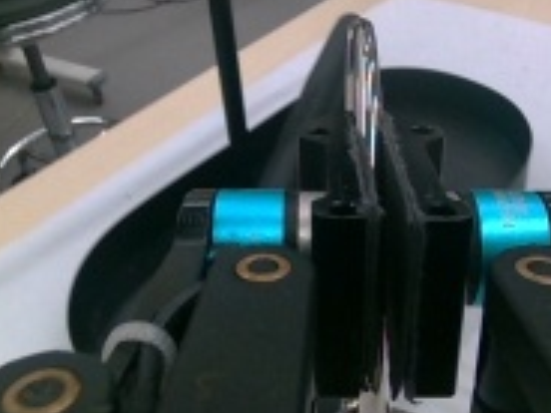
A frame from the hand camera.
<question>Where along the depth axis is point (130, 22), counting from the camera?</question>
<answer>7.1 feet.</answer>
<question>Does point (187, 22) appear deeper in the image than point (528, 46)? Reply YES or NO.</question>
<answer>YES.</answer>
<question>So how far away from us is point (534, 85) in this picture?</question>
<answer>1.5 feet.</answer>
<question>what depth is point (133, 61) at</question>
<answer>6.4 feet.</answer>
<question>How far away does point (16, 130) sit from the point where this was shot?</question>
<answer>5.6 feet.</answer>
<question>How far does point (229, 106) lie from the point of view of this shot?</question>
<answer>1.2 feet.</answer>
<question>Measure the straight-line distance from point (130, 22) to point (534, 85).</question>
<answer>6.3 feet.</answer>
